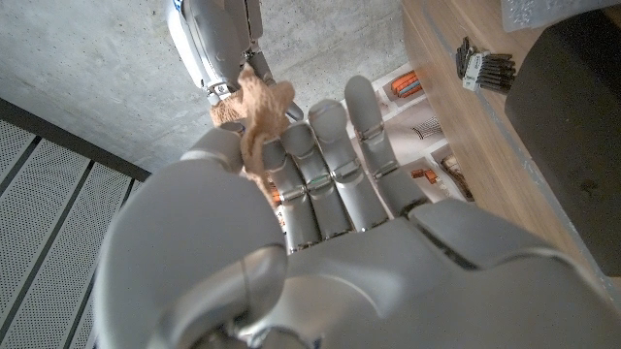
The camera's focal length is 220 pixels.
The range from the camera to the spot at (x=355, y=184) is 11 cm.
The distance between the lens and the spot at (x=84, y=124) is 105 cm.
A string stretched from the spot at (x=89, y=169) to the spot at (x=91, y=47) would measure 65 cm.
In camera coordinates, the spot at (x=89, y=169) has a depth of 113 cm.
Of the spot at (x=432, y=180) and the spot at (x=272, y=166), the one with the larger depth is the spot at (x=432, y=180).
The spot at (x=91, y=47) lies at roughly 77 cm from the camera.
